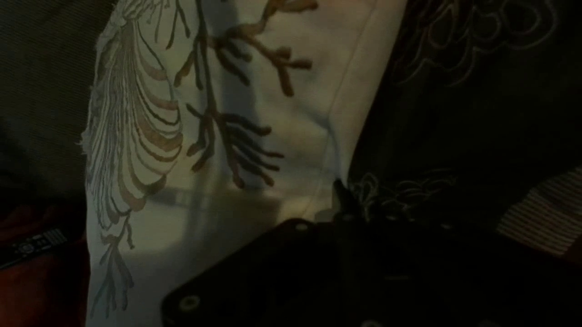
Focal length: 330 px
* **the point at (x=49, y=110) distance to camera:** 64 centimeters
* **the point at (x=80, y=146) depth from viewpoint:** 67 centimeters
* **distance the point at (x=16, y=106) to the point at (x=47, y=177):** 15 centimeters
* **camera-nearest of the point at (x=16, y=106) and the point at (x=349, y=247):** the point at (x=349, y=247)
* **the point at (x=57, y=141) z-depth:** 66 centimeters
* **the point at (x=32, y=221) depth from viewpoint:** 69 centimeters
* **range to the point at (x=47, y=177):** 69 centimeters
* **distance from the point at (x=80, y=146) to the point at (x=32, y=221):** 19 centimeters
